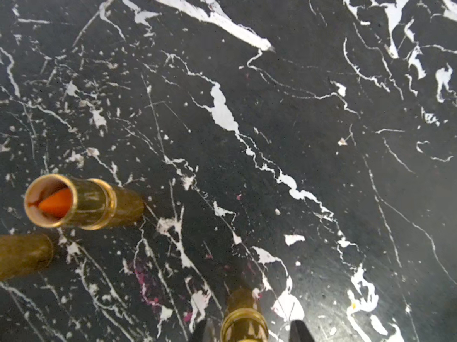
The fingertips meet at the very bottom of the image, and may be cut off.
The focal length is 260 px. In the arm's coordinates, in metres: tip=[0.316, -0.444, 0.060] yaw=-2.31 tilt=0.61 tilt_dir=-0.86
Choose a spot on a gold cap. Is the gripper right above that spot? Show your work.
Gold cap: at (1, 257)
Spot straight below the gripper: (248, 303)
Gap right in the image: about -0.106 m
Gap up in the image: about 0.025 m
Image right, in the arm's axes = (cos(yaw), sin(yaw)) = (cos(-2.31), sin(-2.31)) = (-0.674, -0.739)
Image up, in the arm's axes = (-sin(yaw), cos(yaw)) = (0.739, -0.674)
Move = gap right * image right + gap up * image up = -0.106 * (-0.674, -0.739) + 0.025 * (0.739, -0.674) = (0.090, 0.061) m
New position = tip + move = (0.316, -0.444) + (0.090, 0.061) = (0.406, -0.383) m
Distance to move = sqrt(0.090^2 + 0.061^2) = 0.109 m
Lined up (within 0.02 m)? 0.109 >= 0.02, so no
